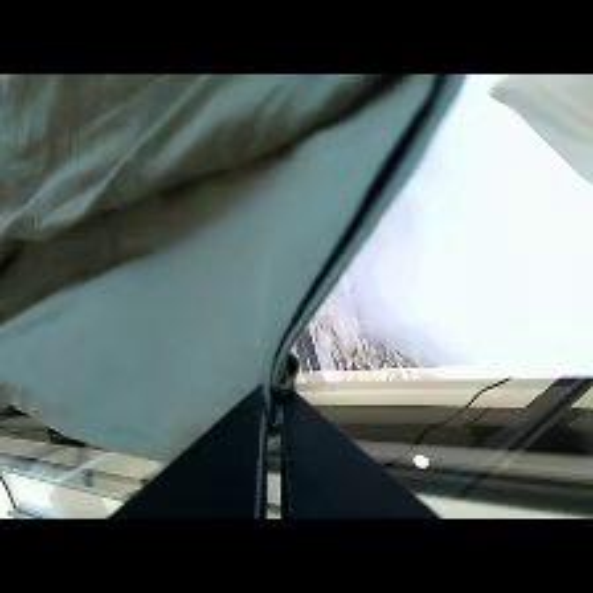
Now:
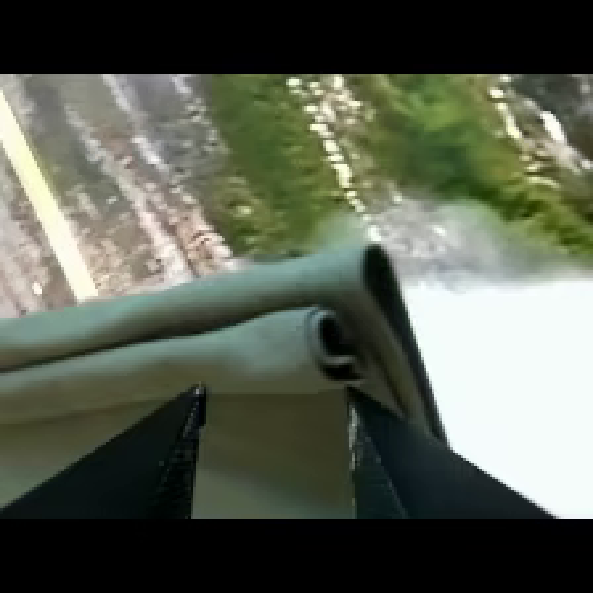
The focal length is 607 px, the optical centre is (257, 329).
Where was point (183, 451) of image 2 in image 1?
on the gripper
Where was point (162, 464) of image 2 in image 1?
on the gripper
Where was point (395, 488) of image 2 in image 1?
on the gripper
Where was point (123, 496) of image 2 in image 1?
on the gripper
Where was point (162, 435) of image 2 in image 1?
on the gripper
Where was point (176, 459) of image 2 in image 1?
on the gripper
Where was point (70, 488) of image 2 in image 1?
on the gripper
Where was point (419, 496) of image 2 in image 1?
on the gripper
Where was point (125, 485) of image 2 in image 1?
on the gripper
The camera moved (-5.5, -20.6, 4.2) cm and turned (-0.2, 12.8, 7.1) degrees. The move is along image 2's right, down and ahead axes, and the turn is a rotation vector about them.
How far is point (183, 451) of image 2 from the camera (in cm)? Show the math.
In image 1: it moves with the camera, so can't triangulate
Estimated depth ~ 13.8 cm
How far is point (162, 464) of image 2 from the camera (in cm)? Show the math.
In image 1: it moves with the camera, so can't triangulate
Estimated depth ~ 12.1 cm
